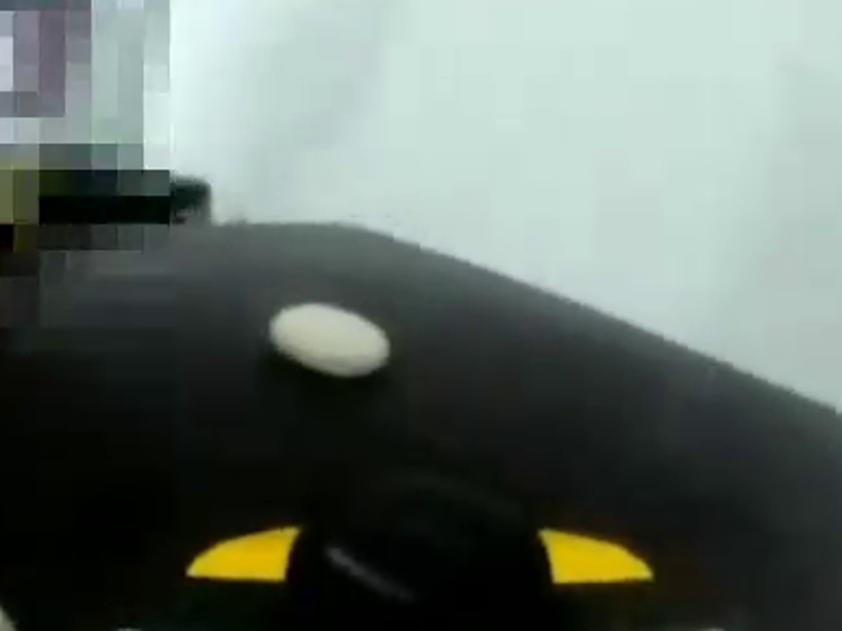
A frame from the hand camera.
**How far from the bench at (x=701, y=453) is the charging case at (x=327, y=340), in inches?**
8.1

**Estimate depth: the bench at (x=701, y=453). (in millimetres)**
206

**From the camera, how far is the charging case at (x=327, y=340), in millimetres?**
223

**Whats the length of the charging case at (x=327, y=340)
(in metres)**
0.064

